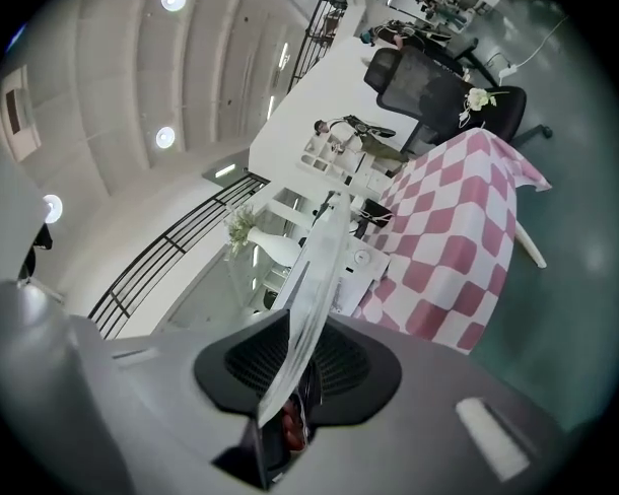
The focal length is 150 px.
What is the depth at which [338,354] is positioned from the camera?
0.257 ft

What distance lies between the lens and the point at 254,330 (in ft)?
0.242

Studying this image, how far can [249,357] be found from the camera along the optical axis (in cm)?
6.7

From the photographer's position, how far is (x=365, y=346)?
0.064 meters

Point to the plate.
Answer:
[307,307]

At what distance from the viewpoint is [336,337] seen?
3.10 inches

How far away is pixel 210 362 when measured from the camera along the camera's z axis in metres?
0.047

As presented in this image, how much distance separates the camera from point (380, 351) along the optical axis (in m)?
0.060

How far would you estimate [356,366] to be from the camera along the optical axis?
0.215 feet
